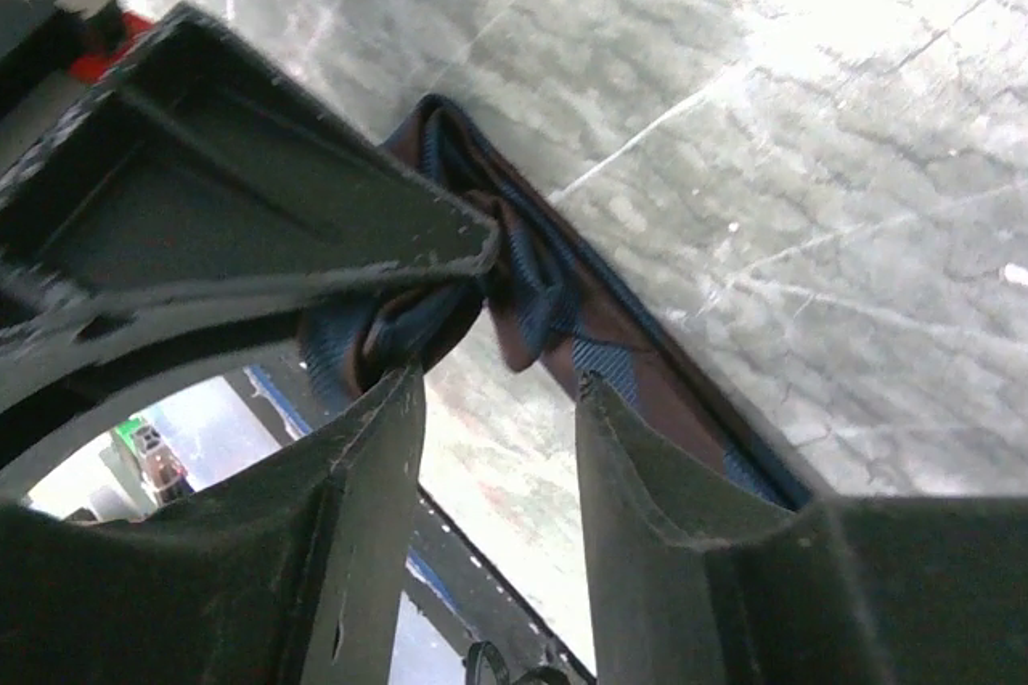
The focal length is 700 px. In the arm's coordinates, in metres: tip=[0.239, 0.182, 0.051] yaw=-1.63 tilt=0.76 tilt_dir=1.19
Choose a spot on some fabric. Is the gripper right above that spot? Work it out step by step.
Fabric: at (574, 322)
Going straight down, the gripper lands at: (598, 306)
Gap right in the image ≈ -0.006 m
Gap up in the image ≈ -0.007 m
Image right, in the arm's axes = (cos(yaw), sin(yaw)) = (cos(-1.63), sin(-1.63)) = (-0.059, -0.998)
Image up, in the arm's axes = (-sin(yaw), cos(yaw)) = (0.998, -0.059)
Move = gap right × image right + gap up × image up = -0.006 × (-0.059, -0.998) + (-0.007) × (0.998, -0.059) = (-0.007, 0.006) m
Goal = tip + move = (0.239, 0.182) + (-0.007, 0.006) = (0.232, 0.188) m
Distance to move = √((-0.007)² + 0.006²) = 0.009 m
Lined up (within 0.02 m)? 0.009 < 0.02, so yes
